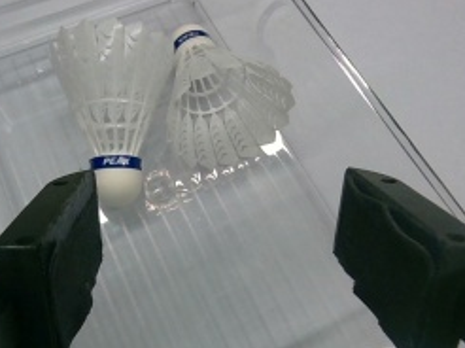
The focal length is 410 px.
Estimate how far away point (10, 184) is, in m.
0.220
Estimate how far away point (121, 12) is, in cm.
26.6
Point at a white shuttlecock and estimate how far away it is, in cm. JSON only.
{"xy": [231, 106], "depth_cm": 22.9}
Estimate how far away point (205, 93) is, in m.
0.233
